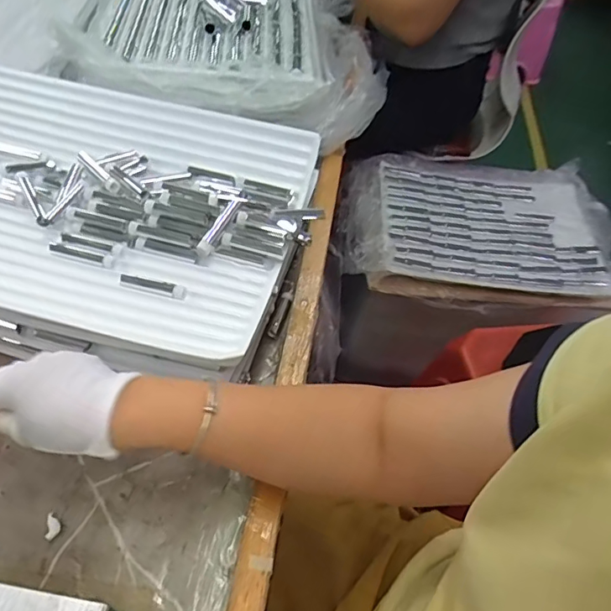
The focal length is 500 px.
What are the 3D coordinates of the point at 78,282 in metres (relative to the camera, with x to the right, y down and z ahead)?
(-0.210, -0.021, 0.455)

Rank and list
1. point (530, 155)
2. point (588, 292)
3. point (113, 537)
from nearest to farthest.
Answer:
point (113, 537), point (588, 292), point (530, 155)

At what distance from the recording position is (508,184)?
1.13 meters

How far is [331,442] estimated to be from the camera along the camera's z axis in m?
0.36

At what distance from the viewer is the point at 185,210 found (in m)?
0.51

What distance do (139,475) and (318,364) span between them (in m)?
0.48

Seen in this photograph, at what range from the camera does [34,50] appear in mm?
794

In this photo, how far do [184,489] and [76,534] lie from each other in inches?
3.71

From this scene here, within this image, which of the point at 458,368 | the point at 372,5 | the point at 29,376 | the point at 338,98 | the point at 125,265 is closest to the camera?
the point at 29,376

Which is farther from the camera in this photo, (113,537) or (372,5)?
(372,5)

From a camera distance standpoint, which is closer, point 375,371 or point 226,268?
point 226,268

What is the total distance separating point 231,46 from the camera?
2.468 feet

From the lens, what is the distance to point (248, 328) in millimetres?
438

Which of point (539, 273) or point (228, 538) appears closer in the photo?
point (228, 538)

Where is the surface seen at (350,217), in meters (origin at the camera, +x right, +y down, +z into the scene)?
(0.089, -0.174, 1.018)

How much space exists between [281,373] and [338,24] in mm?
837

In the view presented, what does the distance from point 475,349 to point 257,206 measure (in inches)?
18.54

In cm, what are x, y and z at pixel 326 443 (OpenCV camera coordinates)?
(1.5, 10.1, 35.8)

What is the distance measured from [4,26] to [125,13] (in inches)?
9.04

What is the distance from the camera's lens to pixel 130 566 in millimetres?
394

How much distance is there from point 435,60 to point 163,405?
102.3 centimetres

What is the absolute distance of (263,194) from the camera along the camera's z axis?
556 mm

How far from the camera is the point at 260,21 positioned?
2.634 ft
